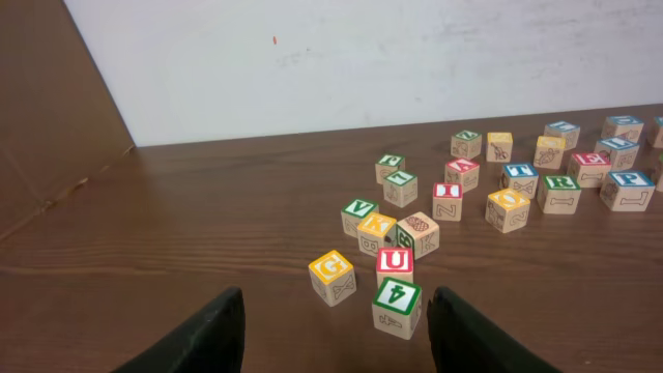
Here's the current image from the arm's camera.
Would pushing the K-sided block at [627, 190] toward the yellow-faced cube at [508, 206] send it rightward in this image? No.
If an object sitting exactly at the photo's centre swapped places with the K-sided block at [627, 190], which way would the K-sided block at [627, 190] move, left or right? Left.
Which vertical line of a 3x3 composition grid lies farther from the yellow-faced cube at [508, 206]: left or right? Left.
